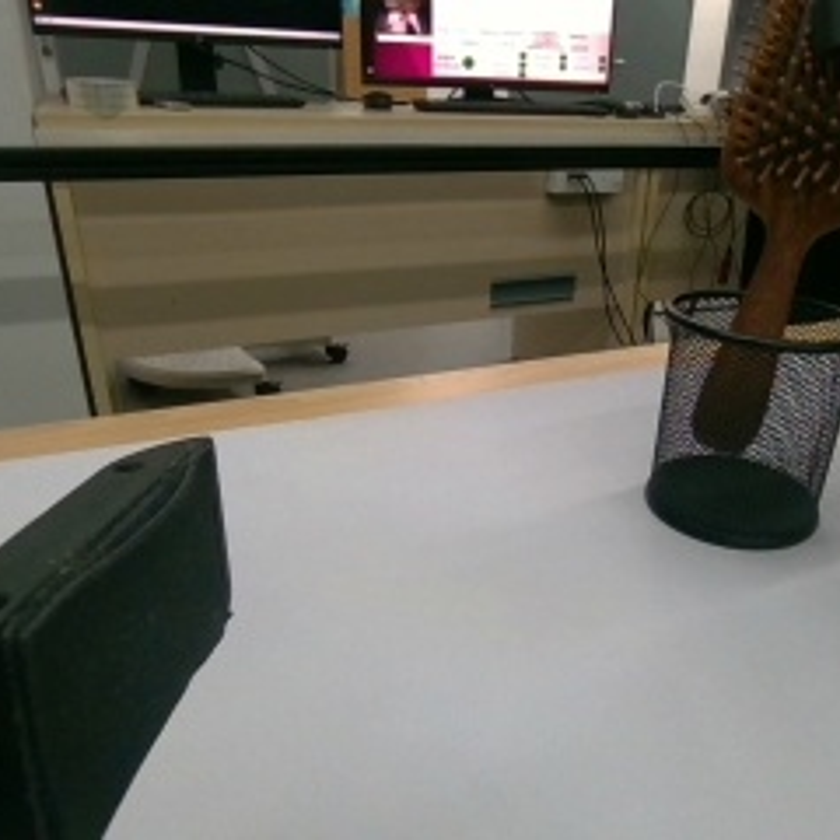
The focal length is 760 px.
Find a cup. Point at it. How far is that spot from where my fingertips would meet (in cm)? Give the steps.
Where the fingertips would meet: at (563, 463), depth ≈ 11.2 cm
Cup: at (733, 495), depth ≈ 33.2 cm
Ahead = object depth - fingertip depth = 33.2 - 11.2 = 22.0 cm
Right of the fingertips ≈ 9.5 cm
Down from the fingertips ≈ 2.7 cm
Straight-line distance = sqrt(ahead^2 + right^2 + down^2) = sqrt(22.0^2 + 9.5^2 + 2.7^2) = 24.1 cm
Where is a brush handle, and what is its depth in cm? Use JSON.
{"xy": [733, 400], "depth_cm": 31.5}
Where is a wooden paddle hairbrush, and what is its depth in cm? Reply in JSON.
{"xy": [831, 113], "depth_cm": 31.4}
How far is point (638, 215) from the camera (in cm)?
166.1
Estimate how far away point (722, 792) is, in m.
0.22
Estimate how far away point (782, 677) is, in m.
0.26
